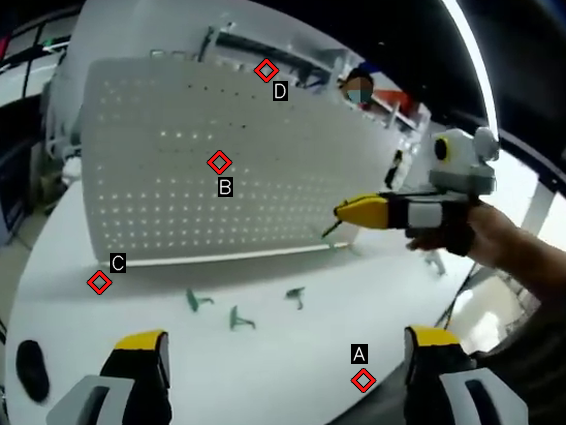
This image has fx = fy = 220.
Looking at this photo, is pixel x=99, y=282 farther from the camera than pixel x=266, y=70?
no

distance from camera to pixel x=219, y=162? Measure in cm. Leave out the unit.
35.1

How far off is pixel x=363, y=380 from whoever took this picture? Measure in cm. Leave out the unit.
27.0

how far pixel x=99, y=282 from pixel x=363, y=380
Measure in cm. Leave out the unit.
50.1

